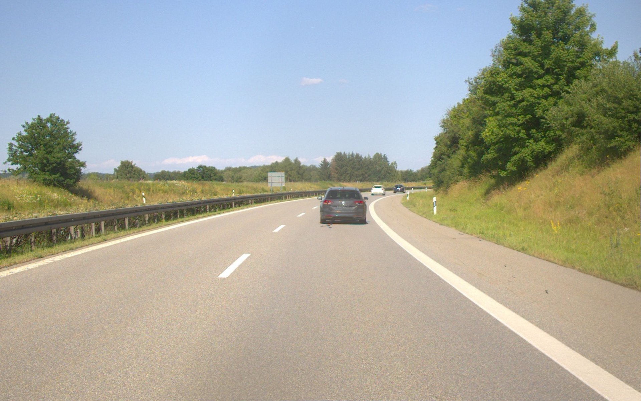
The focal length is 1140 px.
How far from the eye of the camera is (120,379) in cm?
890

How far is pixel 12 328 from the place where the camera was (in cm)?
1188

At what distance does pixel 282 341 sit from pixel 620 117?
37.6 m

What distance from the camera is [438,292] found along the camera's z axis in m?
16.1

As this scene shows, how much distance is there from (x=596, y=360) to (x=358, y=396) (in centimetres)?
279

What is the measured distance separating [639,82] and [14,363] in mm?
40138

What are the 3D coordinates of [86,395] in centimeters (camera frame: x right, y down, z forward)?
(-167, 142, 823)

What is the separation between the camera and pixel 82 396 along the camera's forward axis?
8.23m

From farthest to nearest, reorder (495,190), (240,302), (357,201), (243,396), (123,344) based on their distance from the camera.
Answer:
(495,190) → (357,201) → (240,302) → (123,344) → (243,396)

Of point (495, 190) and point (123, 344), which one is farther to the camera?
point (495, 190)

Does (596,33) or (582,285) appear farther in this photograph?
(596,33)

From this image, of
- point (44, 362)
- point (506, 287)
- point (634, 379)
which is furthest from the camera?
point (506, 287)

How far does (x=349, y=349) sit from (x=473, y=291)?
5.96 meters

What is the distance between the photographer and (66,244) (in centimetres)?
2592

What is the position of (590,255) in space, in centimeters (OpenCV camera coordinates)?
(505, 110, 2123)

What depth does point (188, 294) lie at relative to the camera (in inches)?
616

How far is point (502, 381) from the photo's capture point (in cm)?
891

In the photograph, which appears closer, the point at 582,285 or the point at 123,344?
the point at 123,344

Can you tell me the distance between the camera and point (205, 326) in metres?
12.1

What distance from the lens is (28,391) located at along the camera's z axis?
840 centimetres

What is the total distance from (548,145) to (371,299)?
160 ft

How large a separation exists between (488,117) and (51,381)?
230ft

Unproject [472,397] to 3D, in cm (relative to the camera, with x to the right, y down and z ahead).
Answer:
(111, 144, 828)
